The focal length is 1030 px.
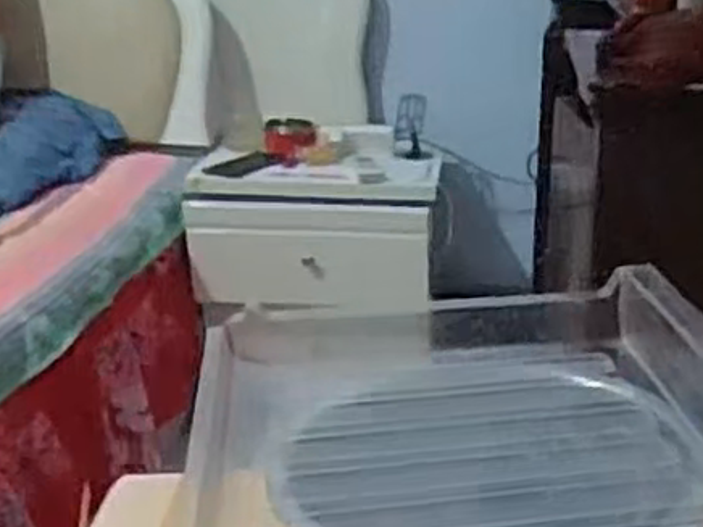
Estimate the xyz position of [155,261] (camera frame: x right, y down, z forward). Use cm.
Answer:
(-33.0, 0.4, 190.8)

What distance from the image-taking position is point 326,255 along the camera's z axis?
1986mm

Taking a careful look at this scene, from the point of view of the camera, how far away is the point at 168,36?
2.152 m

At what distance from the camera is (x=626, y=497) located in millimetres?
644

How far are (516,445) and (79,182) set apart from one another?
4.420 ft

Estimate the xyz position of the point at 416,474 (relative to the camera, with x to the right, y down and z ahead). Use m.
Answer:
(0.046, 0.148, 0.718)

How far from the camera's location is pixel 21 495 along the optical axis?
134.4cm

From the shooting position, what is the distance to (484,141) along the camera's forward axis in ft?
7.481

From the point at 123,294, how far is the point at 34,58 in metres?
0.598

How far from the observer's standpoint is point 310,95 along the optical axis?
2.345 meters

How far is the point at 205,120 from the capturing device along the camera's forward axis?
7.232ft

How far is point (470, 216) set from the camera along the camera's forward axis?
7.652 ft

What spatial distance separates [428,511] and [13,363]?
0.844 m

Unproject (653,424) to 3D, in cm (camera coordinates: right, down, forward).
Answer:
(21.8, 11.5, 71.7)

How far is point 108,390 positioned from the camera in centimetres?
169.8
